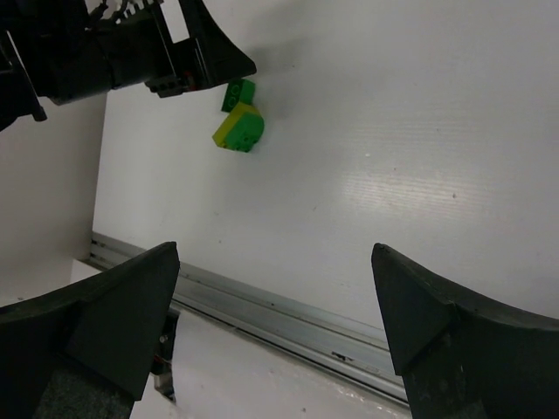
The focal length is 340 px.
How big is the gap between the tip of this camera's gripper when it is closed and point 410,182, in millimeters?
216

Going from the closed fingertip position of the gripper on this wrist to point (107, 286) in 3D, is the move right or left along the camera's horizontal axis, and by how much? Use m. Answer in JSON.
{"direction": "left", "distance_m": 0.044}

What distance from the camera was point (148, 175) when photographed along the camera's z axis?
23.59 inches

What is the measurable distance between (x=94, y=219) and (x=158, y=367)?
1.160 feet

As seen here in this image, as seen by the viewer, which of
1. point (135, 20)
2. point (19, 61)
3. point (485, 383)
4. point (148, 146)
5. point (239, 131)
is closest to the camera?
point (485, 383)

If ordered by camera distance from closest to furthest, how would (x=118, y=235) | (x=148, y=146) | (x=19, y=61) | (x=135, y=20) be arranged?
1. (x=19, y=61)
2. (x=135, y=20)
3. (x=148, y=146)
4. (x=118, y=235)

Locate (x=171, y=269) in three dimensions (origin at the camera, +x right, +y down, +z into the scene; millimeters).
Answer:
(-48, 26, 142)

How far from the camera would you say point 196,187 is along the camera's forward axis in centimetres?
51.7

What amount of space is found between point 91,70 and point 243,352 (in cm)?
35.4

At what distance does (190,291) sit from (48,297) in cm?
45.2

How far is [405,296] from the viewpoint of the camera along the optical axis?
0.353ft

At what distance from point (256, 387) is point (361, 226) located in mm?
242

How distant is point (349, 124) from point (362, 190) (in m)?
0.07

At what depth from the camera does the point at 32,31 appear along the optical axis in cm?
26.1

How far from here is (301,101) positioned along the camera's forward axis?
0.41 m

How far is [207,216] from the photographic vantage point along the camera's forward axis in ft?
1.63

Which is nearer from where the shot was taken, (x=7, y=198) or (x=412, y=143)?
(x=412, y=143)

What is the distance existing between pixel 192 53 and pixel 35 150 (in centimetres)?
54.7

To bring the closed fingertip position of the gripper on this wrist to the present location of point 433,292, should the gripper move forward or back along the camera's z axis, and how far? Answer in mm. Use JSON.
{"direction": "back", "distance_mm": 59}

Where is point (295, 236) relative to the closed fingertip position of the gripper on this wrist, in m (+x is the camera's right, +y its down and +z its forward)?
(0.016, 0.015, 0.251)

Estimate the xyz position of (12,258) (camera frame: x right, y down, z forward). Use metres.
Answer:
(-0.545, 0.103, 0.672)

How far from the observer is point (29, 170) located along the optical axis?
68.0 cm

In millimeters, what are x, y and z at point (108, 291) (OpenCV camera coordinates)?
(-49, 23, 93)

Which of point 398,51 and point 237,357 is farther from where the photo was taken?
point 237,357

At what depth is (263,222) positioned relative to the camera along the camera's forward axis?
43.1 cm

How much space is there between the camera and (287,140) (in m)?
0.41

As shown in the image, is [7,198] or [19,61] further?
[7,198]
